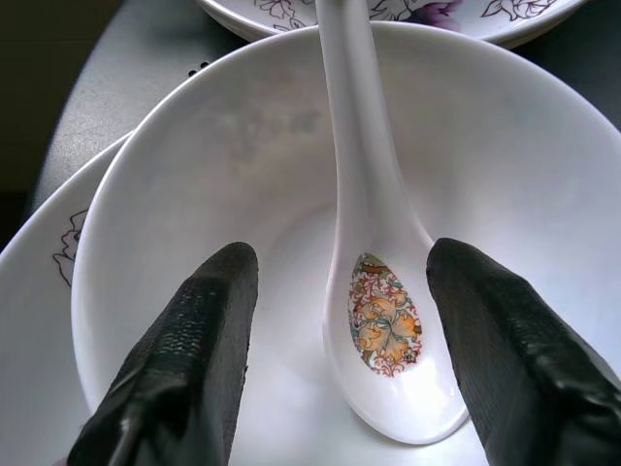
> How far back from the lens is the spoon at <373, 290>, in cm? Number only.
13.8
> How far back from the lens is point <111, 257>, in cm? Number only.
10.1
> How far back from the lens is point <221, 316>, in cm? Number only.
6.6
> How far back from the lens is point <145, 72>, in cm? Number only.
19.1
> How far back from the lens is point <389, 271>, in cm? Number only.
13.9
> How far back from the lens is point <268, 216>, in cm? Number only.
14.0
